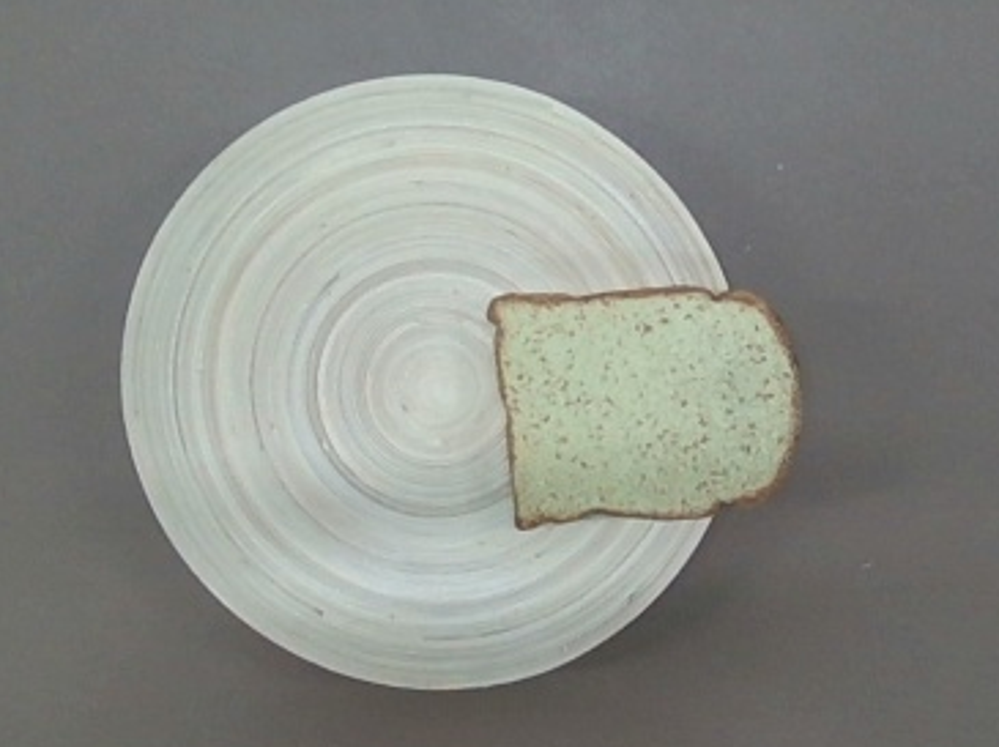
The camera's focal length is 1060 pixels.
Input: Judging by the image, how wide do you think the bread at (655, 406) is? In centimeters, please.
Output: Close to 14 cm.
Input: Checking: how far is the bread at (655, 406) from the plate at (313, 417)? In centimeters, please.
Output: About 17 cm.
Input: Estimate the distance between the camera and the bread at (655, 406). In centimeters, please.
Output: Looks like 50 cm.
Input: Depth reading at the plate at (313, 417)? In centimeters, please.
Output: 54 cm, roughly.
